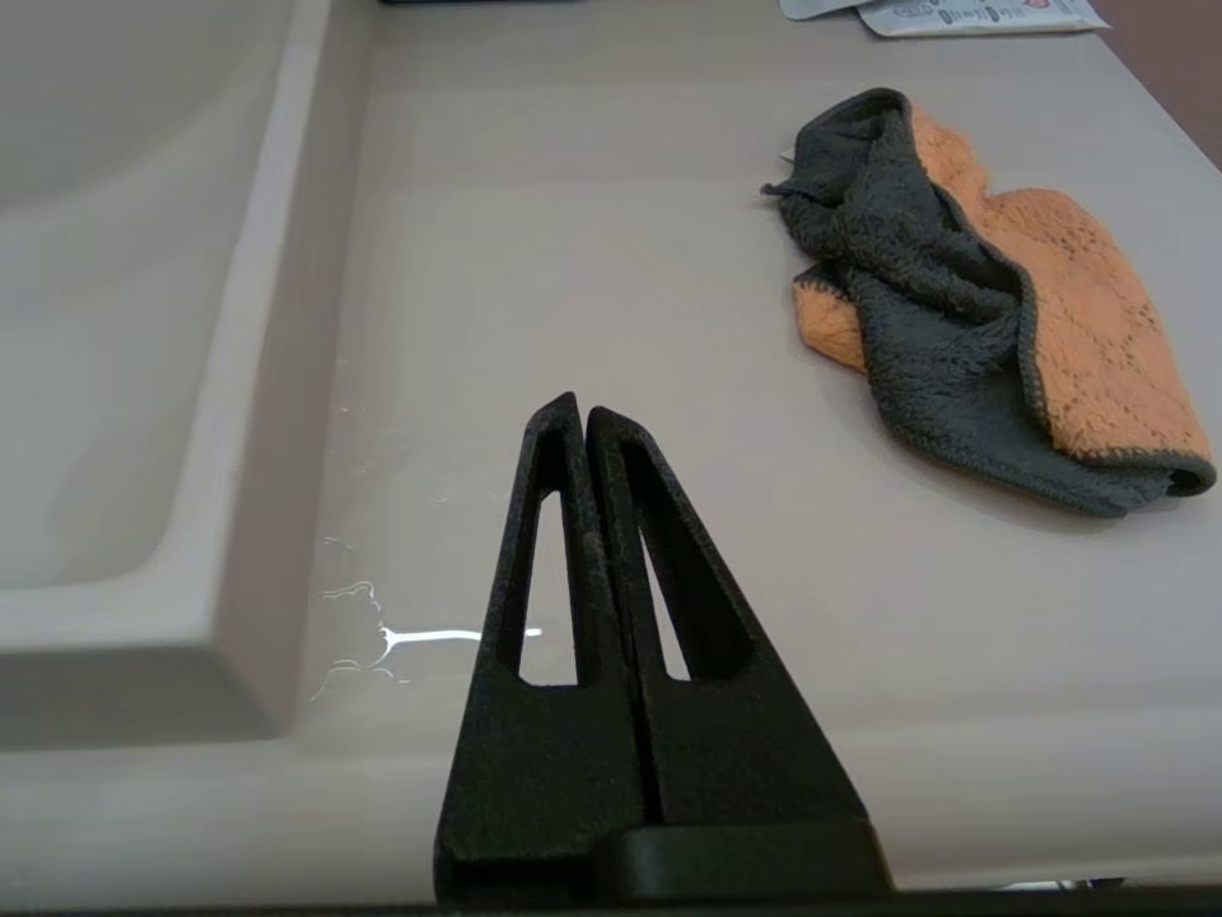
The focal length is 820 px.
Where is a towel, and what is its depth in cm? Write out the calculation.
Position in the image: (971, 297)
Edge pixels: (769, 186), (1211, 459)
Size in pixels = sqrt((1211 - 769)^2 + (459 - 186)^2) = 520 px
Physical size: about 17.5 cm
Distance from the camera = focal length * physical size / size in pixels = 820 * 17.5 / 520 = 27.6 cm
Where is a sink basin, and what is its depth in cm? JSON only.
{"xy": [15, 479], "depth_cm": 30.2}
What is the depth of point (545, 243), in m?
0.317
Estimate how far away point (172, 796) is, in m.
0.216
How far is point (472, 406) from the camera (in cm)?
27.7
